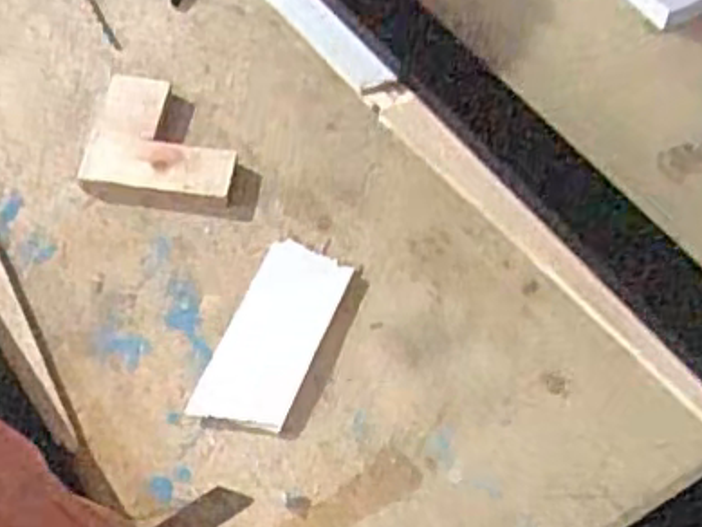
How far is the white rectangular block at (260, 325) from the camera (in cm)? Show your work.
Edges: (311, 249), (229, 424)
Real size ≈ 10.5 cm
Size in the image = sqrt((311 - 229)^2 + (424 - 249)^2) = 193 px
Focal length ≈ 1020 px
Depth = focal length * real size / size in the image = 1020 * 10.5 / 193 = 55.5 cm
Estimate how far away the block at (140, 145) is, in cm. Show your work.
Edges: (85, 141), (237, 161)
Real size ≈ 9.4 cm
Size in the image = sqrt((237 - 85)^2 + (161 - 141)^2) = 153 px
Depth = focal length * real size / size in the image = 1020 * 9.4 / 153 = 62.7 cm
